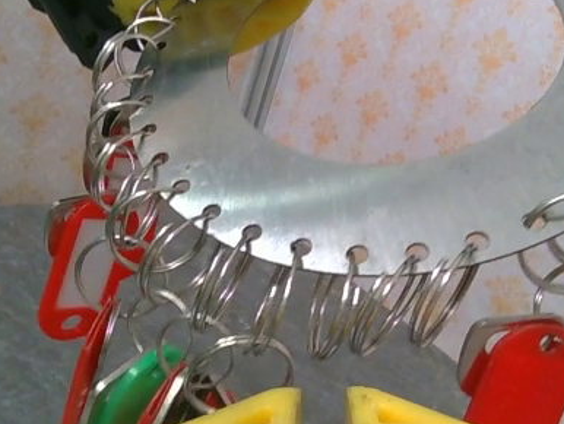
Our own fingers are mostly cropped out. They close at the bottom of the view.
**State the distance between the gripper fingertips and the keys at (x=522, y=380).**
0.048 m.

